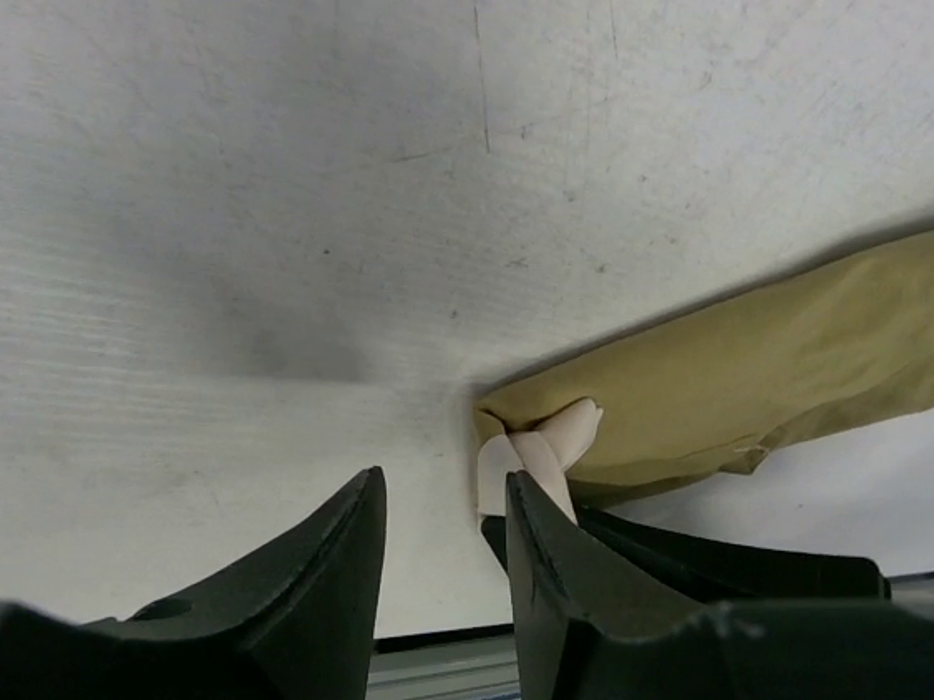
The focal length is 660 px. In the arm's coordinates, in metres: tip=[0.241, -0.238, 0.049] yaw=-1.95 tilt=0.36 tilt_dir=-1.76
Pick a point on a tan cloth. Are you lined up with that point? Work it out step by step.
Tan cloth: pixel (883, 332)
Where the gripper would land: (404, 377)
Gap right in the picture ~ 0.155 m
Gap up in the picture ~ -0.017 m (measured parallel to the ground, though from here the point appears above the landing spot)
Picture right, in the arm's axes = (cos(yaw), sin(yaw)) = (cos(-1.95), sin(-1.95)) = (-0.370, -0.929)
Picture up, in the arm's axes = (-sin(yaw), cos(yaw)) = (0.929, -0.370)
Move = gap right * picture right + gap up * picture up = 0.155 * (-0.370, -0.929) + (-0.017) * (0.929, -0.370) = (-0.073, -0.138) m
New position = tip + move = (0.241, -0.238) + (-0.073, -0.138) = (0.168, -0.376) m
Length of the move = sqrt((-0.073)**2 + (-0.138)**2) = 0.156 m
Lined up (within 0.02 m)? 0.156 >= 0.02, so no
